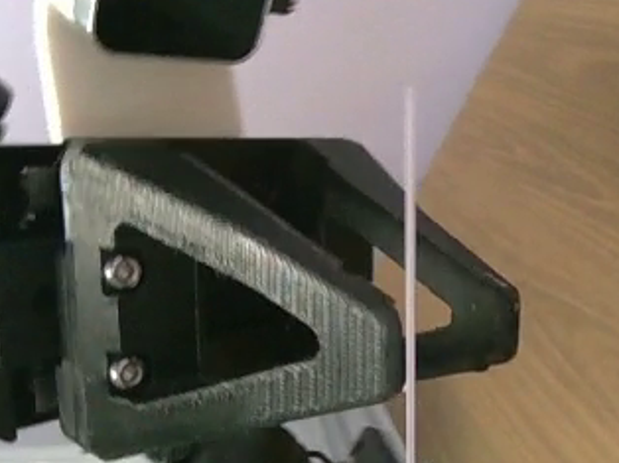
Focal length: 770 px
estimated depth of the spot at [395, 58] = 67 centimetres
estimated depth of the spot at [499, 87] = 59 centimetres
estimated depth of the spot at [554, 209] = 45 centimetres
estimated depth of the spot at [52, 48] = 17 centimetres
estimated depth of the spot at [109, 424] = 16 centimetres
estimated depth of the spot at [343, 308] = 12 centimetres
